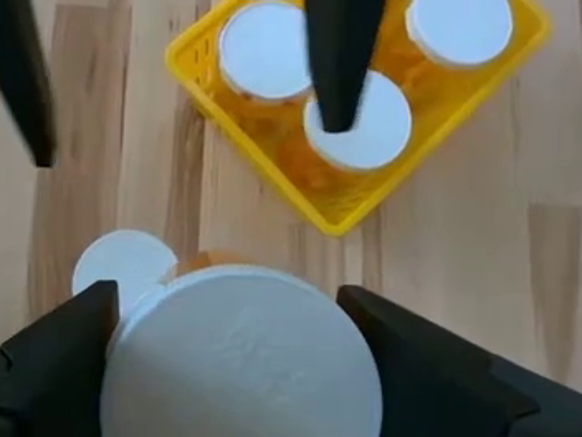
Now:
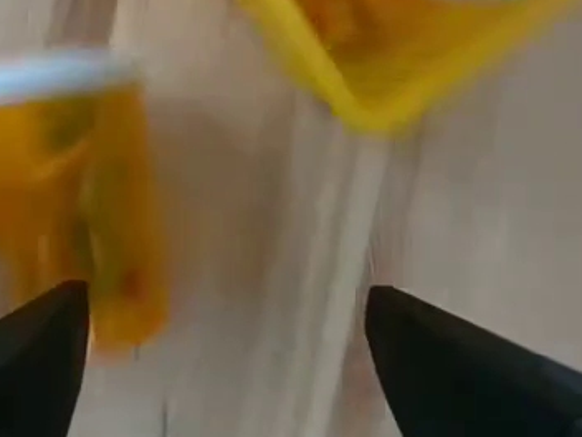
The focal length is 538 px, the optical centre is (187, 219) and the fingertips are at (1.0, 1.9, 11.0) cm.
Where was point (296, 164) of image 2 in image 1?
[311, 259]
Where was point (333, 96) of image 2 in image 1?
[319, 222]
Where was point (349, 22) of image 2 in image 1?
[322, 177]
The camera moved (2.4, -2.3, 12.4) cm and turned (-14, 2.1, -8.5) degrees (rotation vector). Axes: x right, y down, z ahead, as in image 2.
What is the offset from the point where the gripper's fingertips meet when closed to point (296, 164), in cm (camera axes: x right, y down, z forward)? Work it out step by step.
In image 1: (311, 259)
Lens distortion: small
With the camera's turn undone = (311, 259) rotated by (14, -2.1, 8.5) degrees = (294, 144)
Disparity in y = 144 - 164 = -20 px
Pixels from centre = 144 - 219 = -75 px
Depth = (focal length * move down - pixels from centre * move ahead) / disparity = (538 * (-2.3) - (-75) * 12.4) / (-20) = (-1237.4 - (-930)) / (-20) = -307.4 / (-20) = 15.4 cm
Right of the camera = (x - centre x) * depth / focal length = (296 - 187) * 15.4 / 538 = 3.1 cm
Down from the camera = (y - centre y) * depth / focal length = (164 - 219) * 15.4 / 538 = -1.6 cm
Offset = (right, down, depth) - fingertips = (3.1, -1.6, 15.4) - (1.0, 1.9, 11.0) = (2.1, -3.5, 4.4) cm
Would closing now pinch that exact spot? no
